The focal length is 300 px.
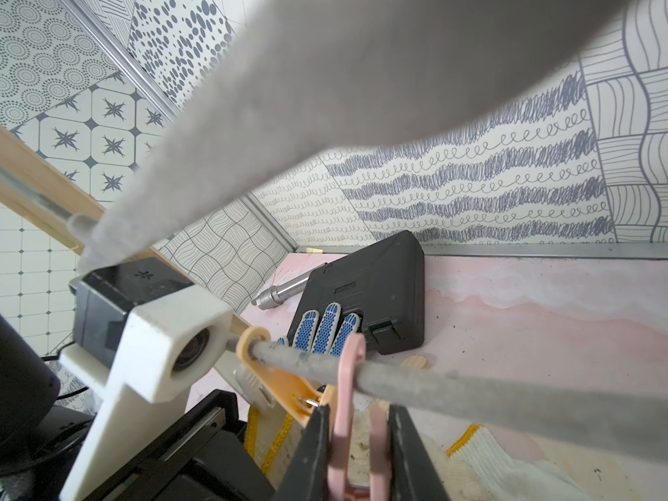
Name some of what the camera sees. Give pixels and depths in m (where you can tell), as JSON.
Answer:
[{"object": "hanger", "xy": [534, 407]}, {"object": "pink peg", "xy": [342, 433], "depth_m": 0.076}]

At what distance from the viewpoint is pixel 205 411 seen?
172mm

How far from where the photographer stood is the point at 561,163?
319 mm

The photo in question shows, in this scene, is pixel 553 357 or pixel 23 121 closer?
pixel 553 357

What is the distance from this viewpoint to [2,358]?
0.14 metres

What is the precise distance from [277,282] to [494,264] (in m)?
0.59

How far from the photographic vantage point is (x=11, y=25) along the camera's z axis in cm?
64.3

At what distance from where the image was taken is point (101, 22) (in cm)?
70.3

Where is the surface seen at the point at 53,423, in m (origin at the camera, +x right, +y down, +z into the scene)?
(-0.145, 0.084, 0.168)

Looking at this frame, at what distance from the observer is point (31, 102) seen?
658mm

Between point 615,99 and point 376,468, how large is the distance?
0.35m

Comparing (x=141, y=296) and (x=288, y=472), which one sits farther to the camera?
(x=141, y=296)

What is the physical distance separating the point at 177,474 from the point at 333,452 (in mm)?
99

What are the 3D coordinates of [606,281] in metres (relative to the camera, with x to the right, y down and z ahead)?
(0.300, 0.031, 0.309)

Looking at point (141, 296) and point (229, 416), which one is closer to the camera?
point (141, 296)

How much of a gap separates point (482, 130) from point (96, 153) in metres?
0.81

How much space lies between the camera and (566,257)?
368 mm

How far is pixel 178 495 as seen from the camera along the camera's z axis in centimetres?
12.6
